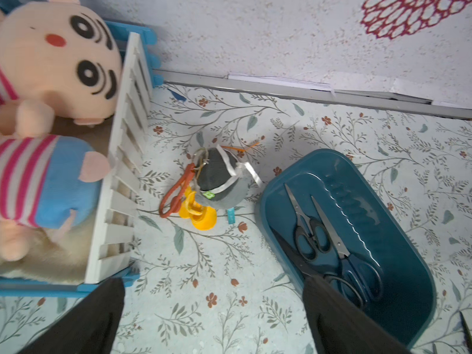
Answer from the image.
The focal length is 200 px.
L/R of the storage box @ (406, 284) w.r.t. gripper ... Right
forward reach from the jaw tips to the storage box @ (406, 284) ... 11.8 cm
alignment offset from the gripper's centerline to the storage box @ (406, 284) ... Right by 26.1 cm; down by 16.3 cm
